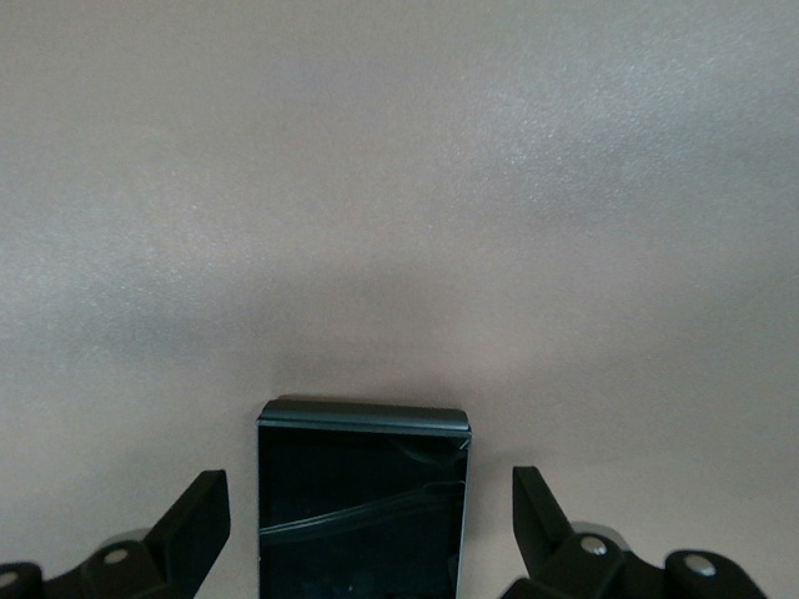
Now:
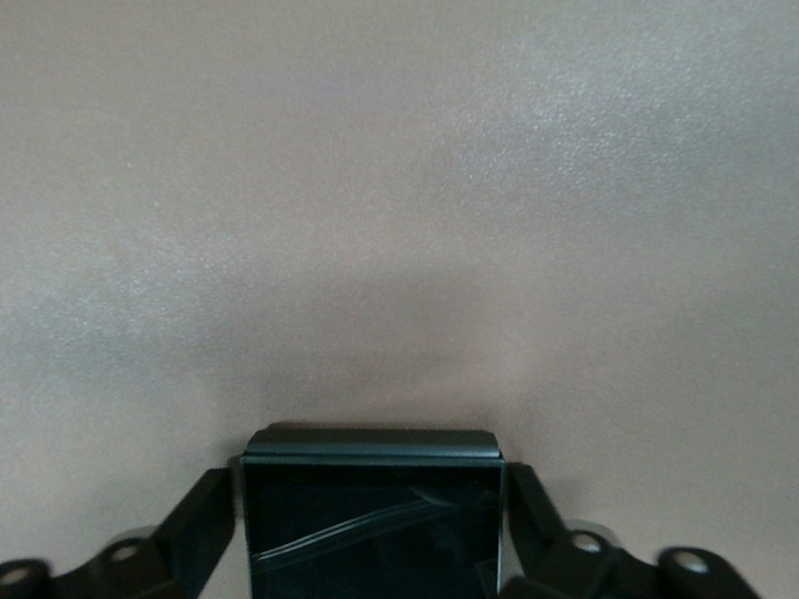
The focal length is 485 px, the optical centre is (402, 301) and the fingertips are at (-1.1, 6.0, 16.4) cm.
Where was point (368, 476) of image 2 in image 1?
[360, 440]
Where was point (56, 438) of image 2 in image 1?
[97, 399]
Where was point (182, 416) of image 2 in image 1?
[205, 385]
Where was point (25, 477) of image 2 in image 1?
[68, 431]
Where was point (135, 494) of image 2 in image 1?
[161, 450]
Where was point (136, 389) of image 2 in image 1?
[168, 361]
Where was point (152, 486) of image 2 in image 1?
[177, 443]
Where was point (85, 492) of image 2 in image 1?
[119, 446]
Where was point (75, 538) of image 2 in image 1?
[108, 484]
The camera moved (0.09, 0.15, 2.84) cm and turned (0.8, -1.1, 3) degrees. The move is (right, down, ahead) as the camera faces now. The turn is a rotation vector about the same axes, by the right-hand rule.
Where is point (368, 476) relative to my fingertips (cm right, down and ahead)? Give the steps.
Same point in image 1: (360, 440)
Lens distortion: small
With the camera's turn undone = (360, 440) rotated by (-0.8, 1.1, -3) degrees = (377, 449)
Shift in y = 449 - 476 = -27 px
Pixels from centre = 449 - 301 = 148 px
Depth = (focal length * move down - pixels from centre * move ahead) / shift = (485 * 0.15 - 148 * 2.84) / (-27) = (72.75 - 420.32) / (-27) = -347.57 / (-27) = 12.9 cm
Right of the camera = (x - centre x) * depth / focal length = (368 - 402) * 12.9 / 485 = -0.9 cm
Down from the camera = (y - centre y) * depth / focal length = (476 - 301) * 12.9 / 485 = 4.7 cm
From the fingertips = (right, down, depth) - fingertips = (-0.9, 4.7, 12.9) - (-1.1, 6.0, 16.4) = (0.2, -1.3, -3.5) cm
Is that point where the fingertips would close? maybe
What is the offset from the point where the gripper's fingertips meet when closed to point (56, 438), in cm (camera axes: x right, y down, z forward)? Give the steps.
Same point in image 1: (97, 399)
Lens distortion: small
With the camera's turn undone = (97, 399) rotated by (-0.8, 1.1, -3) degrees = (115, 420)
Shift in x = 115 - 56 = 59 px
Pixels from centre = 115 - 402 = -287 px
Depth = (focal length * move right - pixels from centre * move ahead) / shift = (485 * 0.09 - (-287) * 2.84) / 59 = (43.65 - (-815.08)) / 59 = 858.73 / 59 = 14.6 cm
Right of the camera ≈ -10.6 cm
Down from the camera ≈ 4.2 cm
From the fingertips = (right, down, depth) - fingertips = (-10.6, 4.2, 14.6) - (-1.1, 6.0, 16.4) = (-9.5, -1.8, -1.8) cm
Is that point where the fingertips would close? no
